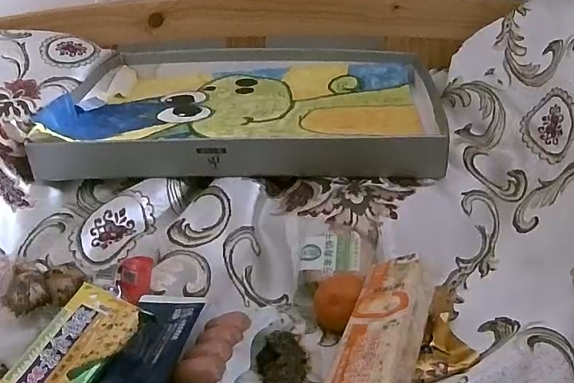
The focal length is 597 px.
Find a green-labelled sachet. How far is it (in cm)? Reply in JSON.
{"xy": [333, 253], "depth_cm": 39.5}
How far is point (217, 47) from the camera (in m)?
0.67
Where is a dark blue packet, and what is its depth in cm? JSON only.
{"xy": [155, 359], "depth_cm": 31.2}
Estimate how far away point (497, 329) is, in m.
0.34
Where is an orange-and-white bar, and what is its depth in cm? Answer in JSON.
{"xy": [377, 347], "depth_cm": 28.7}
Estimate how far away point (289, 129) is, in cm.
53.3
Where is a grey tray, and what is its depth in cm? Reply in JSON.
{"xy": [238, 165], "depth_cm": 45.6}
